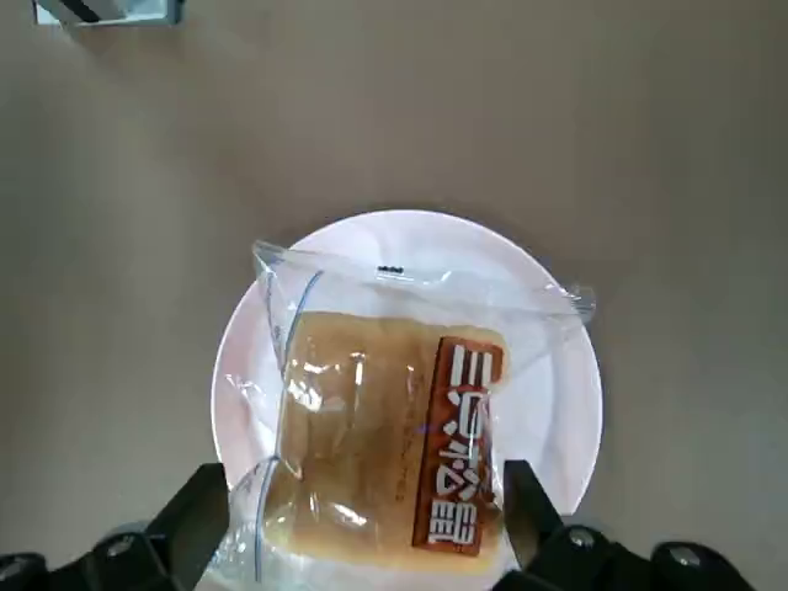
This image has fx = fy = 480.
Prompt: How far is the fingertip position from the white plate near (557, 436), in centimetres?
Response: 11 centimeters

